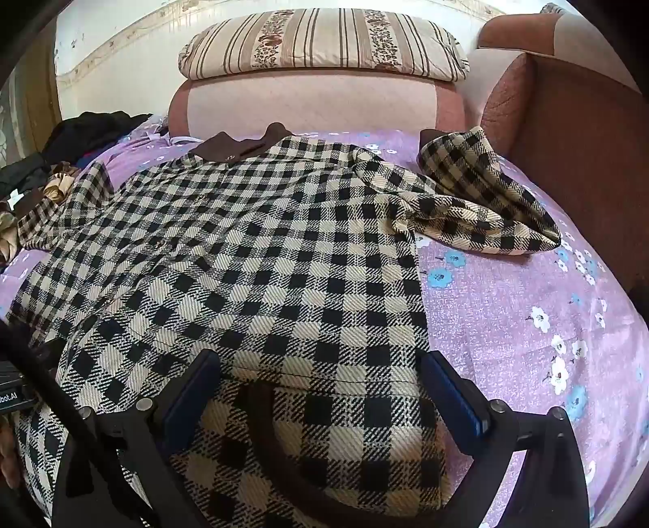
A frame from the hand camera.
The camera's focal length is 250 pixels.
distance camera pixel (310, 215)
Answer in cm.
22.1

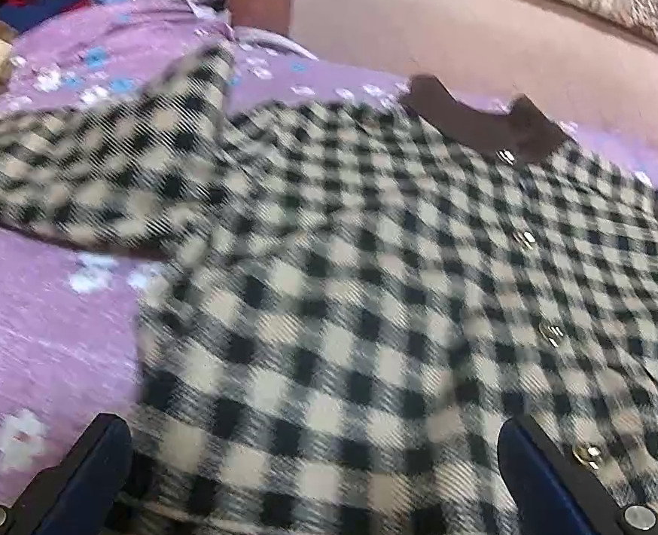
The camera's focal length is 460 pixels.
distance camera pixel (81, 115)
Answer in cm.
27.1

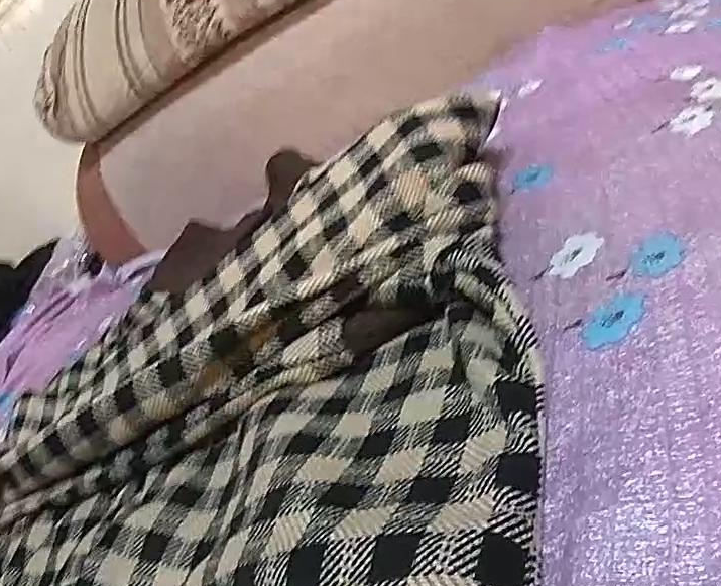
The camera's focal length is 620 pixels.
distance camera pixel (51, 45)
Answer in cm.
75.4

